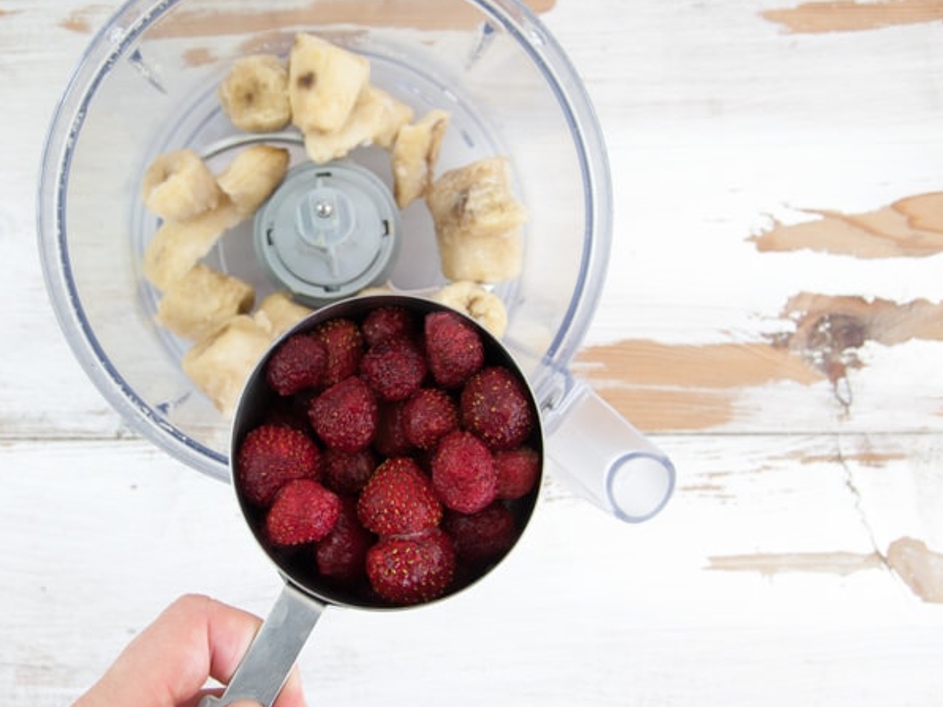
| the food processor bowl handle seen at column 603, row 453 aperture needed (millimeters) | 27 |
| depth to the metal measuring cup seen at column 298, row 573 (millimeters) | 437 |
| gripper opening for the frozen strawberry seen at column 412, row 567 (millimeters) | 26 |
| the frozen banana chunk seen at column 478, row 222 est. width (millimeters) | 32 |
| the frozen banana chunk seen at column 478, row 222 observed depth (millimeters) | 499 |
